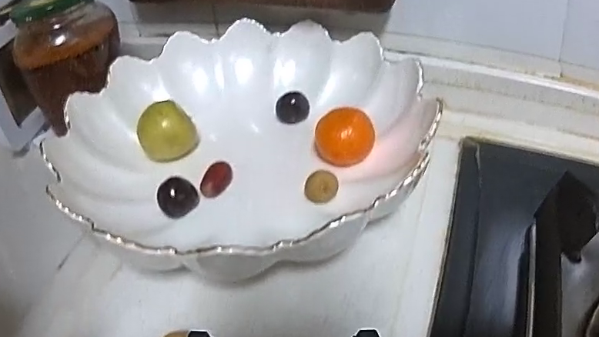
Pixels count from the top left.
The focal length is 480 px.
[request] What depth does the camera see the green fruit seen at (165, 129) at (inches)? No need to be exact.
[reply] About 14 inches
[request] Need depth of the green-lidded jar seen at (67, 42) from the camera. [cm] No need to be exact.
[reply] About 36 centimeters
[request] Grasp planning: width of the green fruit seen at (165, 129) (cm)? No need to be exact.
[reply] About 5 centimeters
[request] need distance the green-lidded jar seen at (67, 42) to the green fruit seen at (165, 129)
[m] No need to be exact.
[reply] About 0.12 meters
